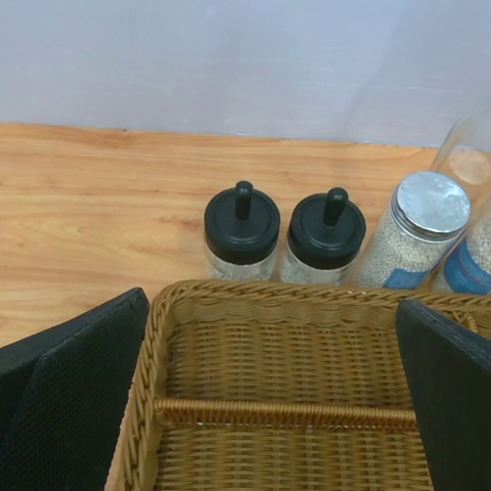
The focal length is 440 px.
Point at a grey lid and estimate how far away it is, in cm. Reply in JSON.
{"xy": [433, 202], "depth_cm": 32.6}
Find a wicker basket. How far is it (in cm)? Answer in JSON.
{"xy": [270, 404], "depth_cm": 32.7}
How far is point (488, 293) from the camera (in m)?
0.391
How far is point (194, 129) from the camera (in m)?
0.540
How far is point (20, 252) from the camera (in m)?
0.443
